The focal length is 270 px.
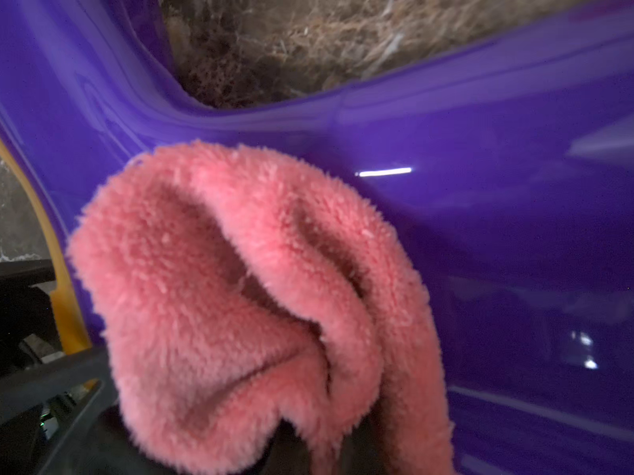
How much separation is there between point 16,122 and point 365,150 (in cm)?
12.7

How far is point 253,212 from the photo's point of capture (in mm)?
66

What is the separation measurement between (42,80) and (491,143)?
5.72 inches

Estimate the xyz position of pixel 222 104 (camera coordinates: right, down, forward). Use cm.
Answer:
(-5.3, -7.1, 15.2)

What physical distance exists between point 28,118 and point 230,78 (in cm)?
8.6

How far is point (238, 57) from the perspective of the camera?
14.3 cm

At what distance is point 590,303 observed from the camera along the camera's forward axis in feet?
0.23

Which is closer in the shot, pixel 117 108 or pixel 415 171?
pixel 415 171

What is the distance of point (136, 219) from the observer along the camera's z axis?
2.43 inches

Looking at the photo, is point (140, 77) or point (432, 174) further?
point (140, 77)

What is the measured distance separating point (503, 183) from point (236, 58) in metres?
0.14

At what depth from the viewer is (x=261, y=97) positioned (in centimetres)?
13.8

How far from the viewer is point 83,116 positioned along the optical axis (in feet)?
0.32

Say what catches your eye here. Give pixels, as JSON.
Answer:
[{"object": "pink cloth", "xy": [243, 287]}]

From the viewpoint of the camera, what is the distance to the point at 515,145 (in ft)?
0.21

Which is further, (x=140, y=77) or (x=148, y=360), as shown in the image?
(x=140, y=77)

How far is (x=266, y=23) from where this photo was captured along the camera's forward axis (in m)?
0.13

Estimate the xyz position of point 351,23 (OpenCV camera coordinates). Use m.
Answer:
(0.015, -0.084, 0.111)
